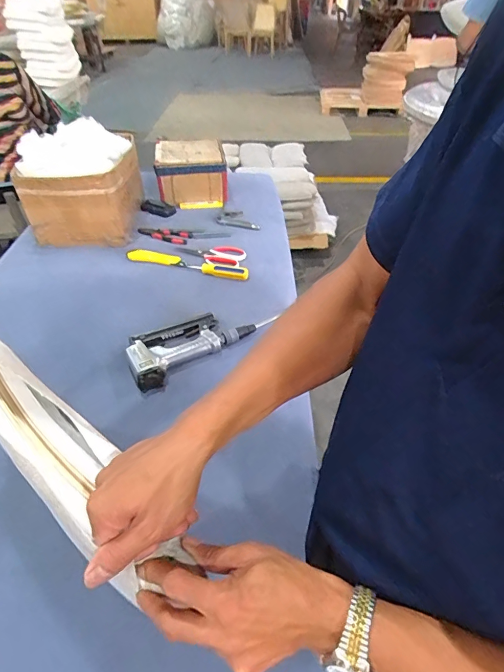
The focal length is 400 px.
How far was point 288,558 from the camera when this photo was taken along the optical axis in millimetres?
321

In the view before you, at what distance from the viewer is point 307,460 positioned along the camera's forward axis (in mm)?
628

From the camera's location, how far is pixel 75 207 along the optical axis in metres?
1.01

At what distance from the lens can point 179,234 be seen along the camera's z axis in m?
1.12

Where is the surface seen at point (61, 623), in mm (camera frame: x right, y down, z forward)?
(-216, 325, 451)

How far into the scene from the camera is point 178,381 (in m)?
0.74

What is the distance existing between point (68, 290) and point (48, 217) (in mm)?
209

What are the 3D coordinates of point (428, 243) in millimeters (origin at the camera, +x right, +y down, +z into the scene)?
(119, -63, 270)

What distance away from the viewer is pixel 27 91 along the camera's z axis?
179.9 cm

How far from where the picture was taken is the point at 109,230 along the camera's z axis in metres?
1.06

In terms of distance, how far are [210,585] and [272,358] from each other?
0.593 feet

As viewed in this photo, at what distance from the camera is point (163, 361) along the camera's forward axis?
739mm

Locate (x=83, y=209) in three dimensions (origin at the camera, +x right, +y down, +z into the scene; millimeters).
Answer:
(-428, -321, 1013)

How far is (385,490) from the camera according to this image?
0.31 metres

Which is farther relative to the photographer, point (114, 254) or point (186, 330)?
point (114, 254)

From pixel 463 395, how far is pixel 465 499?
6.1 centimetres

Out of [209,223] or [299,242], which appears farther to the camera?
[299,242]

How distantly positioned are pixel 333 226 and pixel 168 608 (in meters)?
2.46

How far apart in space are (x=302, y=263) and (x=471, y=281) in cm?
212.6

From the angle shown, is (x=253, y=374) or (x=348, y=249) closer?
(x=253, y=374)

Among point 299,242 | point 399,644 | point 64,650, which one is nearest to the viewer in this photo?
point 399,644

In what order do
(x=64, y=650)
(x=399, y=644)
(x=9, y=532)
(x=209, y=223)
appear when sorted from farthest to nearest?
1. (x=209, y=223)
2. (x=9, y=532)
3. (x=64, y=650)
4. (x=399, y=644)

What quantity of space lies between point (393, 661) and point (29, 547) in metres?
0.45
